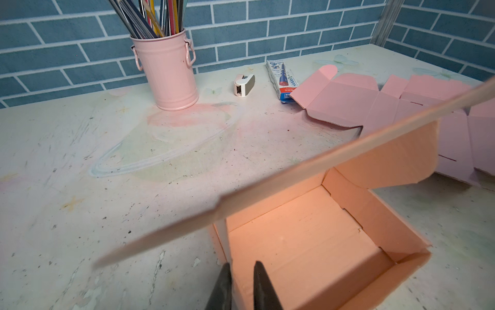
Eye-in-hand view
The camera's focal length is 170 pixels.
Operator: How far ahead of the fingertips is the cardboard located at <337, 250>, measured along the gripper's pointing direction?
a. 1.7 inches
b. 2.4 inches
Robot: b. 2.4 inches
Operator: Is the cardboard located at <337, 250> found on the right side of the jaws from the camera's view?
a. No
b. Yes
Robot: b. Yes
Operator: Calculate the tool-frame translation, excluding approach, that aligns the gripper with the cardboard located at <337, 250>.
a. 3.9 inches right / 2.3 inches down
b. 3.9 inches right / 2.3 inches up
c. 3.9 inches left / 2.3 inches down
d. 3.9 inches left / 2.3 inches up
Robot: a. 3.9 inches right / 2.3 inches down
